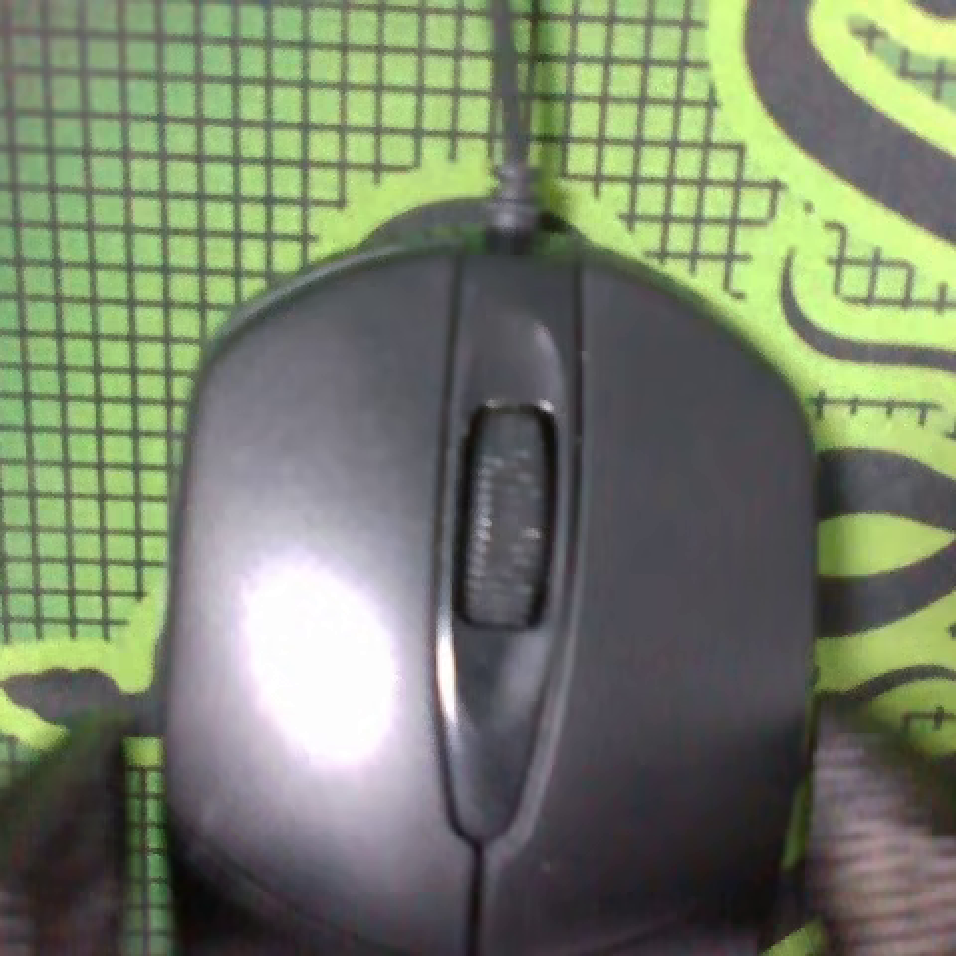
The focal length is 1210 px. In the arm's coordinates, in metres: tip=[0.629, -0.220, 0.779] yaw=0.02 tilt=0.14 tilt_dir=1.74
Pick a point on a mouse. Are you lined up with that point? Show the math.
Mouse: at (482, 638)
Spot straight below the gripper: (451, 784)
Offset right in the image: about 0.002 m
Offset up in the image: about 0.021 m
Image right, in the arm's axes = (cos(yaw), sin(yaw)) = (cos(0.02), sin(0.02)) = (1.000, 0.020)
Image up, in the arm's axes = (-sin(yaw), cos(yaw)) = (-0.020, 1.000)
Move = offset right * image right + offset up * image up = 0.002 * (1.000, 0.020) + 0.021 * (-0.020, 1.000) = (0.002, 0.021) m
Goal = tip + move = (0.629, -0.220) + (0.002, 0.021) = (0.631, -0.199) m
Length of the move = sqrt(0.002^2 + 0.021^2) = 0.021 m
Lined up (within 0.02 m)? 0.021 >= 0.02, so no
